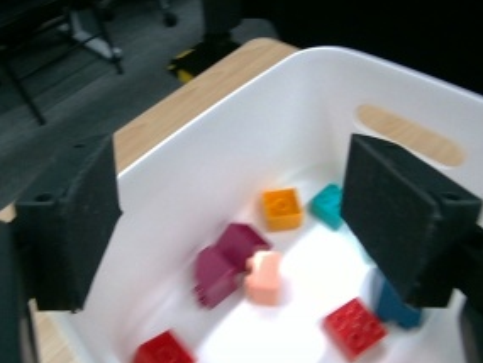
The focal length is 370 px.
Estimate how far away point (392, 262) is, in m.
0.089
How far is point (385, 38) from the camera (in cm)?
106.3
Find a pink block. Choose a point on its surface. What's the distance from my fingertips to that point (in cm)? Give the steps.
Where the fingertips would meet: at (226, 157), depth ≈ 10.8 cm
Pink block: at (263, 277), depth ≈ 28.0 cm
Ahead = object depth - fingertip depth = 28.0 - 10.8 = 17.2 cm
Right of the fingertips ≈ 3.6 cm
Down from the fingertips ≈ 8.4 cm
Distance = √(ahead² + right² + down²) = √(17.2² + 3.6² + 8.4²) = 19.5 cm
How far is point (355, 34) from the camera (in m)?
1.150
